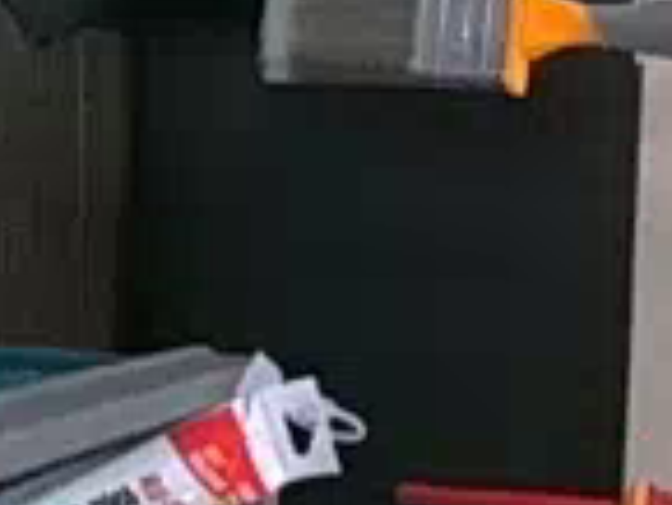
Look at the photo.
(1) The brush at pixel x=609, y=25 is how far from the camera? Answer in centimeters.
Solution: In camera coordinates, the brush at pixel x=609, y=25 has a depth of 33.2 centimeters.
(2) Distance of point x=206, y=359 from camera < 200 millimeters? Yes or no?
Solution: No
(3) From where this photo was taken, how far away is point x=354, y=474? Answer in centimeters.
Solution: The distance from the camera to point x=354, y=474 is 48.1 centimeters.
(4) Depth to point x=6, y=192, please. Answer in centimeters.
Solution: The distance from the camera to point x=6, y=192 is 48.0 centimeters.
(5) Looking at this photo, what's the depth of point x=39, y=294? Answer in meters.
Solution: Seen from the camera, point x=39, y=294 lies at a depth of 0.496 meters.
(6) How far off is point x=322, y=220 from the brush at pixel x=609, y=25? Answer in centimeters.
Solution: The distance separating the brush at pixel x=609, y=25 and point x=322, y=220 is roughly 19.2 centimeters.
